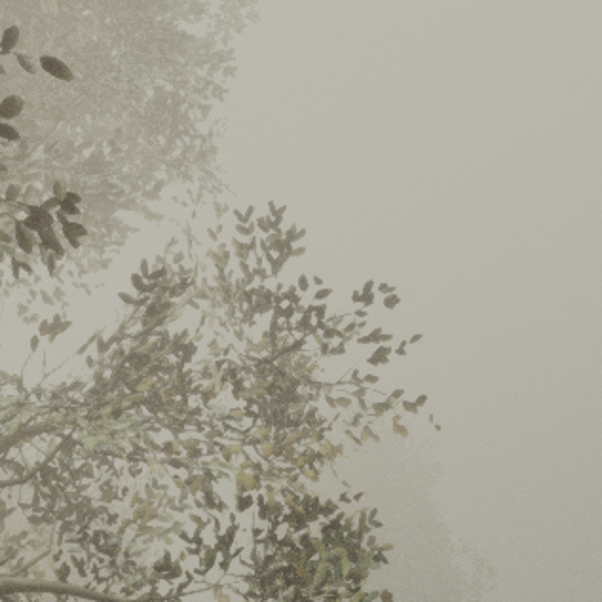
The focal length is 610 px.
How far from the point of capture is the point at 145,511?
18.2 ft

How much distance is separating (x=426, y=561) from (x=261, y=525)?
10.9 m

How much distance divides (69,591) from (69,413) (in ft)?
5.84

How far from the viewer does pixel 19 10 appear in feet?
26.0

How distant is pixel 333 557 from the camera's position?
605cm

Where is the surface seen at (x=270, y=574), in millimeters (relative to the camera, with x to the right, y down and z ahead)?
(-344, 2982, 6332)

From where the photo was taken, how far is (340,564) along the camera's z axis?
5980mm

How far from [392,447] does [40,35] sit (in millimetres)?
34726

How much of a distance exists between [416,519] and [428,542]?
2075 mm

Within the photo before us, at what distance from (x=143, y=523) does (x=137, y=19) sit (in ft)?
22.4

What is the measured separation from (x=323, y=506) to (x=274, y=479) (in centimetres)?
57

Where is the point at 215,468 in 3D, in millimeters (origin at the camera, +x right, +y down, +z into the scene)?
(-787, 1533, 5351)

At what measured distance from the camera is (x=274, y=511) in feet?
21.1

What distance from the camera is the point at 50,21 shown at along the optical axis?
7813mm

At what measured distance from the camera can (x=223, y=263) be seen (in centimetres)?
567

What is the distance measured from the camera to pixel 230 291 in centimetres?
763
